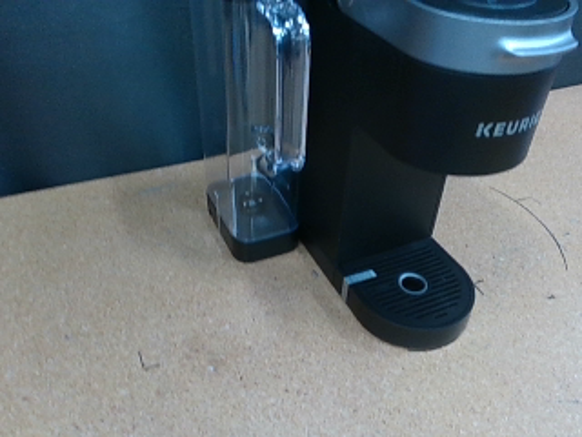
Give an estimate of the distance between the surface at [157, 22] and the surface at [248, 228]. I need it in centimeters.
about 25.7 cm
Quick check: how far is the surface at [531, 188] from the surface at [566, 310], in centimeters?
about 21.3 cm
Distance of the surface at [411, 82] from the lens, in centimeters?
about 37.1 cm
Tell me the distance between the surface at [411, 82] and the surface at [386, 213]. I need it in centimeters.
about 18.9 cm
